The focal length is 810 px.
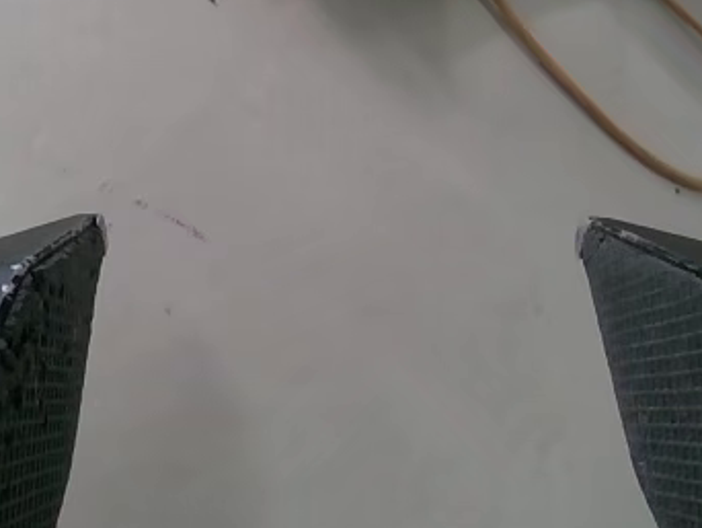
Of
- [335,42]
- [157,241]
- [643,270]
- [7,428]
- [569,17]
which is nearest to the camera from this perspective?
[7,428]

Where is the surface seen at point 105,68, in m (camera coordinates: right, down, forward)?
(-0.049, -0.039, 0.154)

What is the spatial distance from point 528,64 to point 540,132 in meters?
0.02

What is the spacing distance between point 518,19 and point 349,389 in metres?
0.13

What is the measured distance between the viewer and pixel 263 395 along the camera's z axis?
0.14m

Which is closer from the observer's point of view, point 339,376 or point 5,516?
point 5,516

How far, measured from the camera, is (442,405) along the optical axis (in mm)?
154

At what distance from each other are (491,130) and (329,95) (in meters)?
0.04

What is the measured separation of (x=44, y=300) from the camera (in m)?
0.08

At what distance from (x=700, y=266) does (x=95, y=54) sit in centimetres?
12.0

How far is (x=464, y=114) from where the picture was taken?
0.20 metres

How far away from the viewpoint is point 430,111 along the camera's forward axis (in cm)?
19.3

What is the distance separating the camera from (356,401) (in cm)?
14.5

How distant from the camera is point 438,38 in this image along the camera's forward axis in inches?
8.21

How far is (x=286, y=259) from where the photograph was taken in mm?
152

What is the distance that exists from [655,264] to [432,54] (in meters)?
0.13

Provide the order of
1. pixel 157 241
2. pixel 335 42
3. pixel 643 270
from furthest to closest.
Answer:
pixel 335 42 → pixel 157 241 → pixel 643 270

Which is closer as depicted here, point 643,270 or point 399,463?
point 643,270

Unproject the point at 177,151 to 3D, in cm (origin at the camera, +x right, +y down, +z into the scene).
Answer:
(-3.3, -2.2, 15.2)

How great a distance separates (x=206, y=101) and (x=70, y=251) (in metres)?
0.08

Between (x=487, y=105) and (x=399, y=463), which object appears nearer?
(x=399, y=463)

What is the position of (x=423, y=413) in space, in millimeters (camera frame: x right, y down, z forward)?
(13, 27, 151)

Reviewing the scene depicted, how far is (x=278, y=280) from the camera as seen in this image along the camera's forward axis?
0.15m
